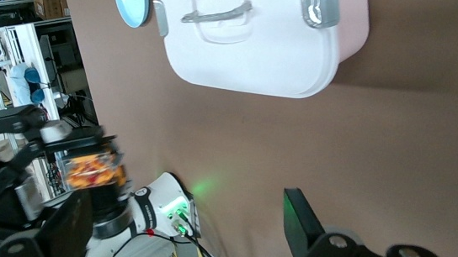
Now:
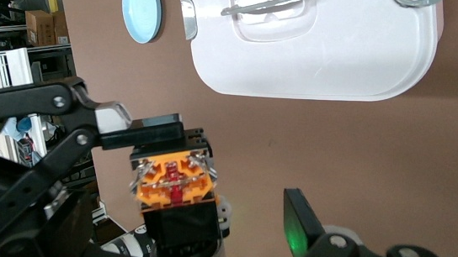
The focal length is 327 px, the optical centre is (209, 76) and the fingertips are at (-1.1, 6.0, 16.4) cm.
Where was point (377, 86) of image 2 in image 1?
[297, 87]
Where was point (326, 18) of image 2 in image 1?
[260, 29]
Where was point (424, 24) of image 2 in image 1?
[327, 41]
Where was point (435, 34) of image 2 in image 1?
[337, 48]
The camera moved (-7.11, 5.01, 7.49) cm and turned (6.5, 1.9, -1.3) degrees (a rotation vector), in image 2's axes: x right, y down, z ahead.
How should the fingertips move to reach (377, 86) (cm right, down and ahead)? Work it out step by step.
In image 1: (297, 87)
Lens distortion: small
Corrected for the turn = (297, 87) rotated by (-6.5, -1.9, 1.3) degrees = (286, 126)
Shift in x = 286 − 377 = -91 px
Pixels from centre = 286 − 209 = 77 px
Depth = (focal length × move right − pixels from centre × move ahead) / shift = (327 × (-7.11) − 77 × 7.49) / (-91) = (-2324.97 − 576.73) / (-91) = -2901.7 / (-91) = 31.9 cm
Right of the camera ≈ 16.6 cm
Down from the camera ≈ 0.9 cm
From the fingertips = (right, down, depth) − fingertips = (16.6, 0.9, 31.9) − (-1.1, 6.0, 16.4) = (17.7, -5.1, 15.5) cm
Between the fingers? no
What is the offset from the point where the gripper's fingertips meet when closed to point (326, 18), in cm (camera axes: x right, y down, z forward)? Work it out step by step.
In image 1: (260, 29)
Lens distortion: small
Corrected for the turn = (260, 29) rotated by (-6.5, -1.9, 1.3) degrees = (249, 68)
Shift in x = 249 − 326 = -77 px
Pixels from centre = 249 − 209 = 40 px
Depth = (focal length × move right − pixels from centre × move ahead) / shift = (327 × (-7.11) − 40 × 7.49) / (-77) = (-2324.97 − 299.6) / (-77) = -2624.57 / (-77) = 34.1 cm
Right of the camera ≈ 12.3 cm
Down from the camera ≈ -6.2 cm
From the fingertips = (right, down, depth) − fingertips = (12.3, -6.2, 34.1) − (-1.1, 6.0, 16.4) = (13.4, -12.2, 17.7) cm
Between the fingers? no
